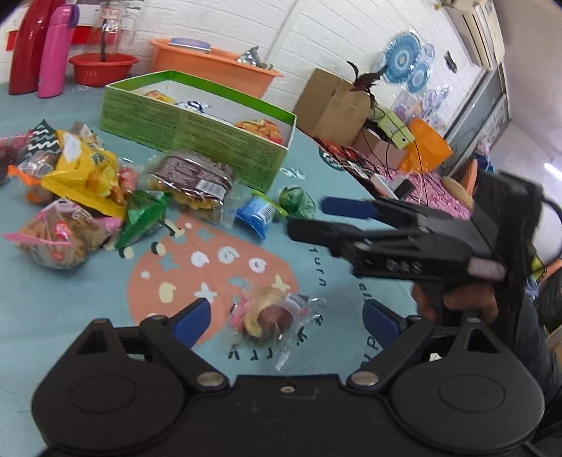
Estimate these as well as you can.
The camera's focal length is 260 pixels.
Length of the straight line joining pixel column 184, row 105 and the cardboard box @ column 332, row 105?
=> 65.7 cm
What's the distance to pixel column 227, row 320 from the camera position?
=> 19.1 cm
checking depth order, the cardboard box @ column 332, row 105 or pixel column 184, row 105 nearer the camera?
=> pixel column 184, row 105
